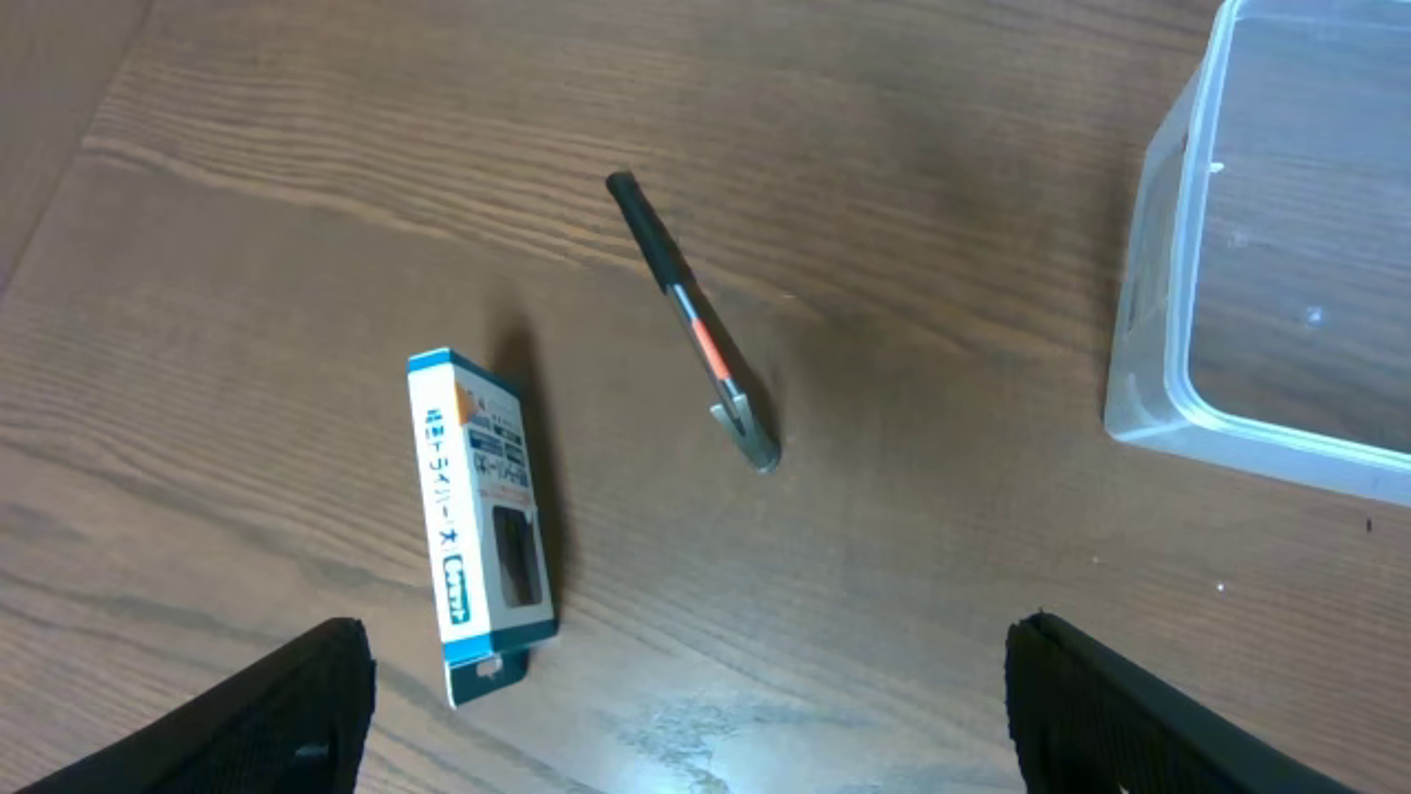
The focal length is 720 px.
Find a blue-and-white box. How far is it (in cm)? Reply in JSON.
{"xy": [468, 420], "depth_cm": 31.5}
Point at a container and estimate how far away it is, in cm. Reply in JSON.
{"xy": [1262, 340], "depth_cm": 34.2}
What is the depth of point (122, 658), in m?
0.389
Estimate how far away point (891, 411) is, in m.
0.360
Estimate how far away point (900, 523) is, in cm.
34.7
